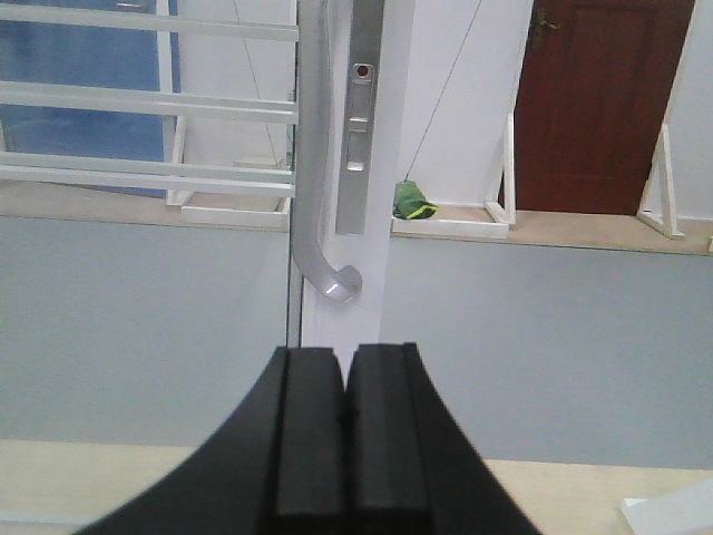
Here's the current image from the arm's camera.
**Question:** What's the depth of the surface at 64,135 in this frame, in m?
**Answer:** 0.494m

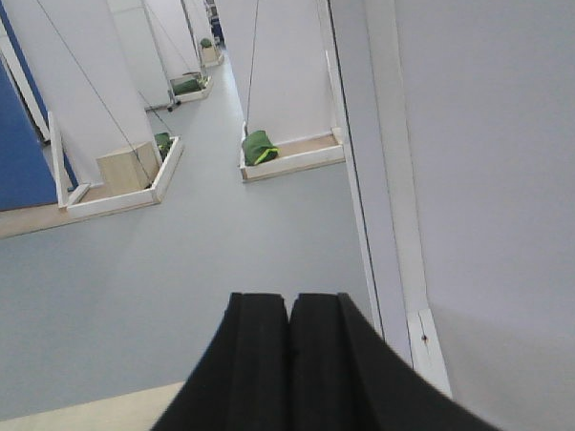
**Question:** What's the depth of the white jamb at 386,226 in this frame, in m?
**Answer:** 0.551m

